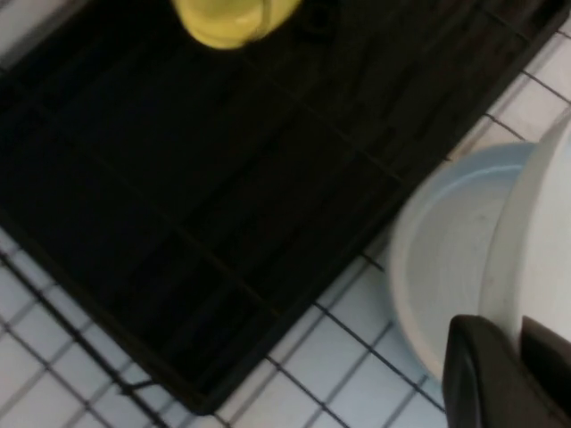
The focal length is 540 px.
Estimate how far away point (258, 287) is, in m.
0.374
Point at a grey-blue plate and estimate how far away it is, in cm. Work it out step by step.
Pixel: (437, 267)
Endpoints: (409, 346), (476, 152)
Span in the image = sqrt((476 - 409)^2 + (346 - 152)^2) = 205 px
Physical span: about 14.2 cm
Distance from the camera = focal length * physical span / span in the image = 540 * 14.2 / 205 = 37.4 cm
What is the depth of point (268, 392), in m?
0.365
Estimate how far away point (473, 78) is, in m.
0.418
